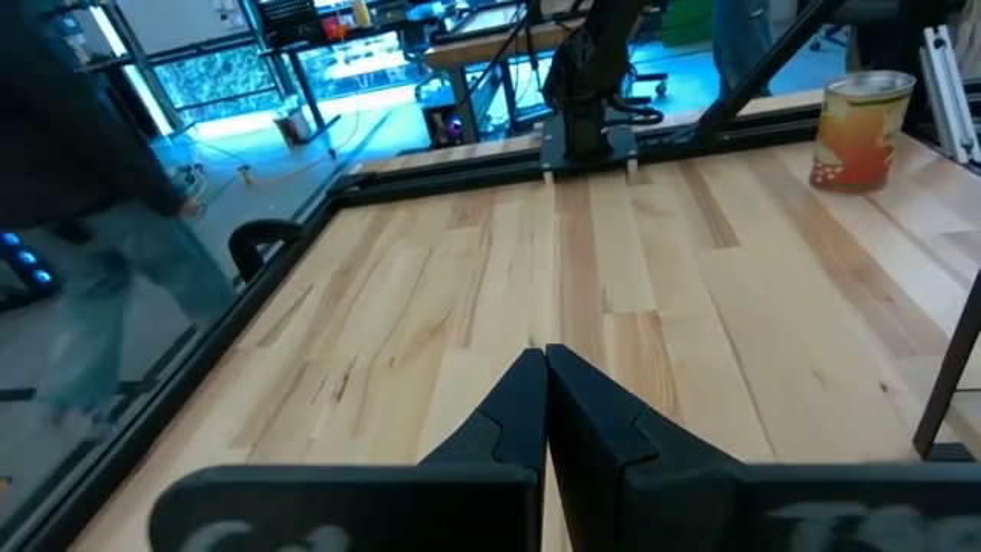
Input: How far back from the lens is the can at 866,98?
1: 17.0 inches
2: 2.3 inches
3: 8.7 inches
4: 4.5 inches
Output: 1
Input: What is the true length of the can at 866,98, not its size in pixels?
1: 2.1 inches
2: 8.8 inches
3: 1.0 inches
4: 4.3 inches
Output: 4
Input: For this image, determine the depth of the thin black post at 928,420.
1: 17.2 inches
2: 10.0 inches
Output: 2
